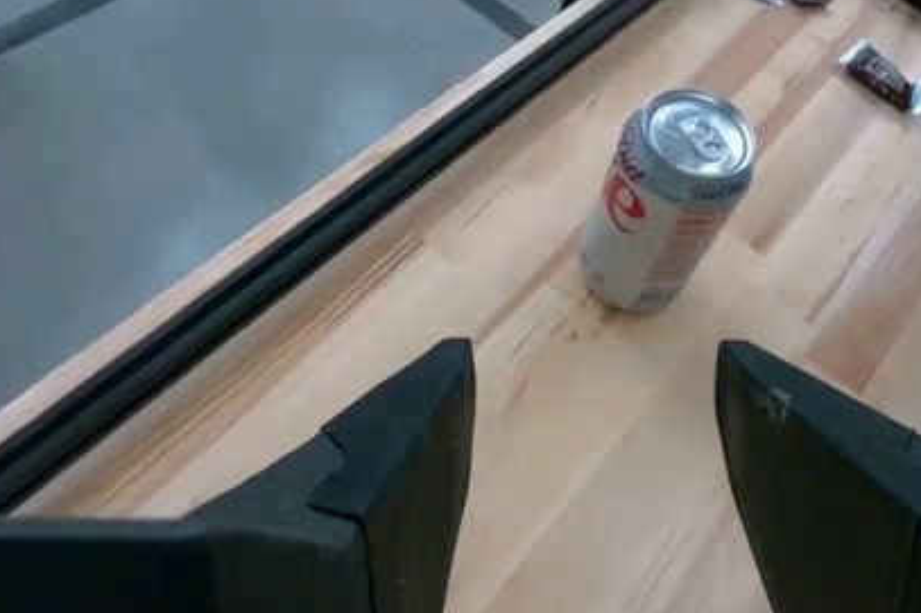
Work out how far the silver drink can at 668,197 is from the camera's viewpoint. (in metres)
0.334 m.
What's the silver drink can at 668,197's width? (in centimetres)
6.1 cm.
